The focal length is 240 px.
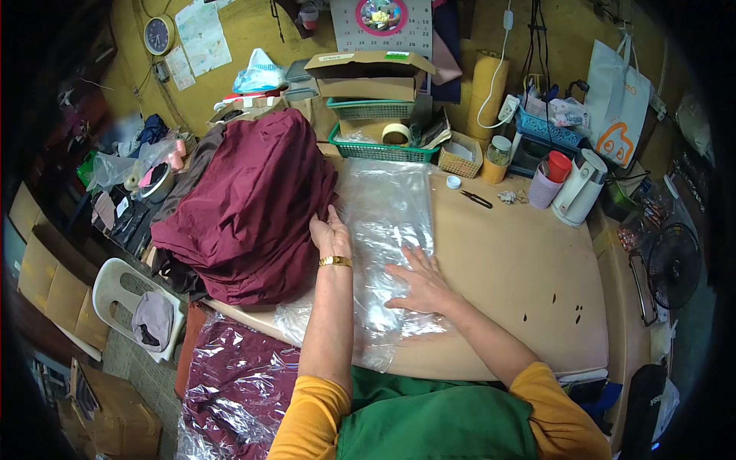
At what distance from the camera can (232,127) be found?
1.532ft

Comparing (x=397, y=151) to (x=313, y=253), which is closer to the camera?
(x=313, y=253)

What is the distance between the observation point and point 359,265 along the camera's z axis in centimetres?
51.3

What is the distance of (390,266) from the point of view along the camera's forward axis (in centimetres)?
50.3

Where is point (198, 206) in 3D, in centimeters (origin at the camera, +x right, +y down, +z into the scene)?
(-32.8, -5.3, 37.8)

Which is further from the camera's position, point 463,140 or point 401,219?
point 463,140

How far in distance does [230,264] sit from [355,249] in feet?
0.906

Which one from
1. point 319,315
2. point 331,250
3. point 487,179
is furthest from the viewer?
point 487,179

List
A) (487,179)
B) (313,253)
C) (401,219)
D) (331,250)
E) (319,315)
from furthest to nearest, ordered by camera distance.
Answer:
(487,179), (401,219), (313,253), (331,250), (319,315)

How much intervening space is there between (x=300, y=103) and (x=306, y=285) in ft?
1.793

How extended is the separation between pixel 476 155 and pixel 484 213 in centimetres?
22.1

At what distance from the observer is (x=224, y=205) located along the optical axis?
391mm

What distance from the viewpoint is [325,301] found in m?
0.353

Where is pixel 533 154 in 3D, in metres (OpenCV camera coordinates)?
(0.633, -0.299, 0.682)

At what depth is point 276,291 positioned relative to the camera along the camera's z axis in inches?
16.34

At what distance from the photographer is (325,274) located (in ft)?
1.236

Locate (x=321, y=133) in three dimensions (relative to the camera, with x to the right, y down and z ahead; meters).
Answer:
(-0.147, -0.342, 0.740)

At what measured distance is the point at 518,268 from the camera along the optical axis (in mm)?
465

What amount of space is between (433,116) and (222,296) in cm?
79.3

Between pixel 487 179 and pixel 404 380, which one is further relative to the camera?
pixel 487 179

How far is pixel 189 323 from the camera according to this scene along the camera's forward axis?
0.561 meters

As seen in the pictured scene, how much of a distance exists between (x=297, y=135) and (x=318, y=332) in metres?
0.362

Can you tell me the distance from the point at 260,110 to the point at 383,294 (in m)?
0.721
